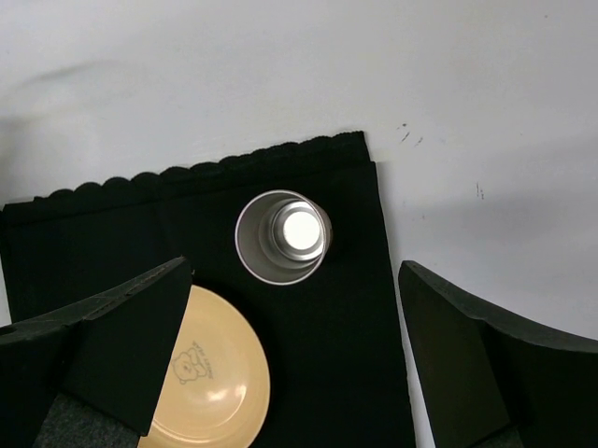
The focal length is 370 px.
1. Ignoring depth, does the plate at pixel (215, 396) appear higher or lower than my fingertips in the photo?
Lower
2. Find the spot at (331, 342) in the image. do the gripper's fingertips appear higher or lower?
Higher
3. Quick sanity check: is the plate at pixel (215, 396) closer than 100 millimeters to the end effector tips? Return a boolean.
False
